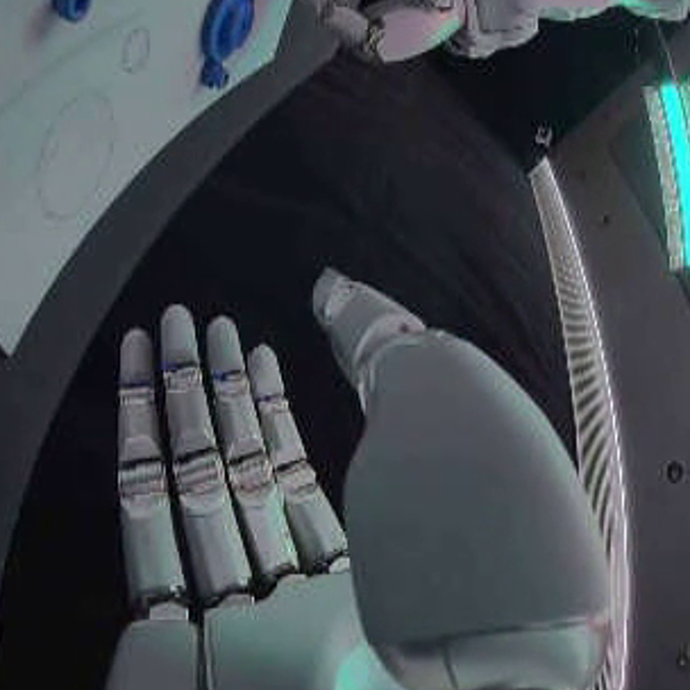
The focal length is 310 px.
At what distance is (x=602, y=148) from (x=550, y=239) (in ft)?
2.735

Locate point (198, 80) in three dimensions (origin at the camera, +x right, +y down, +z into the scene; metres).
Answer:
(-0.130, -0.192, 0.222)

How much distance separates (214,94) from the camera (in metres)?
0.264

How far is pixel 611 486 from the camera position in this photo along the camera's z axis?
47.29 inches

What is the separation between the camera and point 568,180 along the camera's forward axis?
86.71 inches

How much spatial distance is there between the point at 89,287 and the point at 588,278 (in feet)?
8.456

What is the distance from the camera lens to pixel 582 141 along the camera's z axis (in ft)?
6.890

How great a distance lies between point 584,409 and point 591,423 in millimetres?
96

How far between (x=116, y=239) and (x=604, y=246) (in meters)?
2.605

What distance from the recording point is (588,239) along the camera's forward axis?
1868mm

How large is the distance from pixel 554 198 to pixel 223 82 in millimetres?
3066

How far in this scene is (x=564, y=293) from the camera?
6.554ft

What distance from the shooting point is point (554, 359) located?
63.76 inches

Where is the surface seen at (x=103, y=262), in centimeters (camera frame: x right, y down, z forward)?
(-21.4, -6.5, 22.2)

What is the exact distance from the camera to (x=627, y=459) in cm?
116.8

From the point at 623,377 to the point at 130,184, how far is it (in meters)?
2.162

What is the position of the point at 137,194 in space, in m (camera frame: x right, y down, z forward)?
(-0.186, -0.114, 0.231)

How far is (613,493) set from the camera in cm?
118.3
